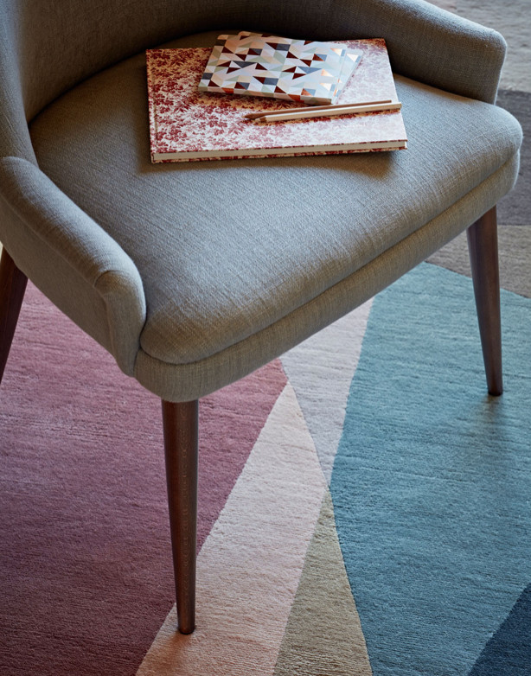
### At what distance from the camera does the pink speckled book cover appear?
In camera coordinates, the pink speckled book cover has a depth of 1.44 metres.

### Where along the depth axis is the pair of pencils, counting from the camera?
The scene depth at the pair of pencils is 1.45 metres.

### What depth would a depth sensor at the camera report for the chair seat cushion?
The distance between the lens and the chair seat cushion is 1.37 metres.

